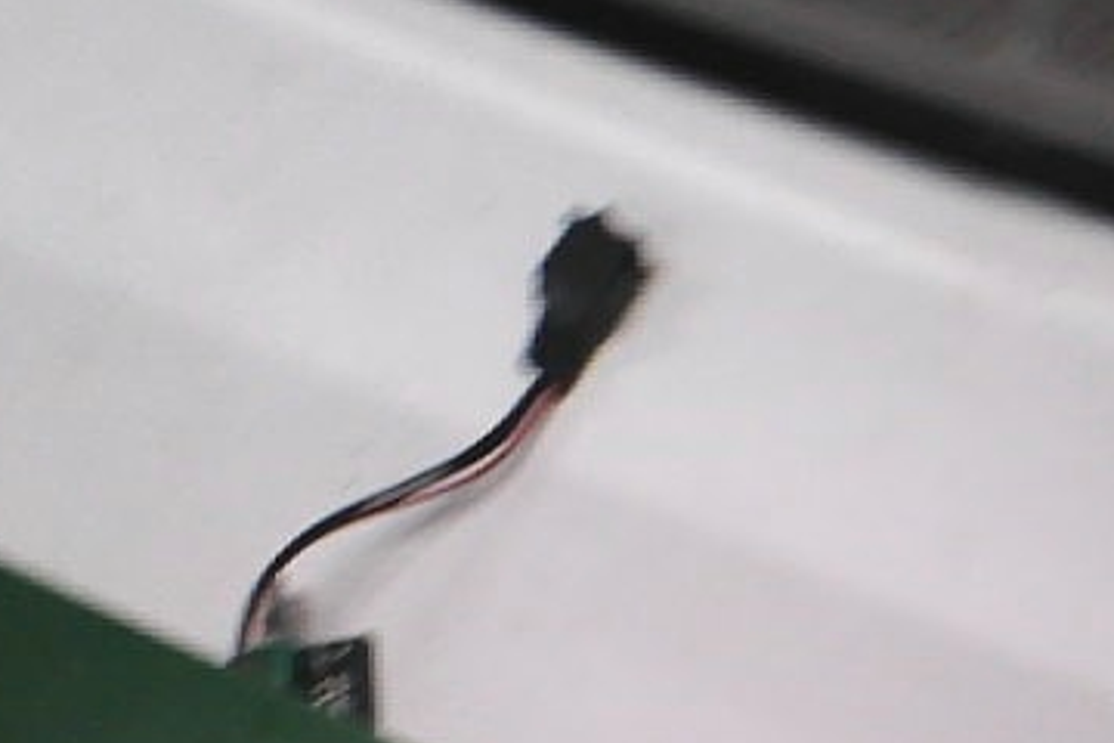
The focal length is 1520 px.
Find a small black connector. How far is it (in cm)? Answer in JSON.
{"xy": [592, 273], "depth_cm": 35.4}
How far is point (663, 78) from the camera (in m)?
0.38
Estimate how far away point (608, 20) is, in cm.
38.8
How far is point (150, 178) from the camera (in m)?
0.39
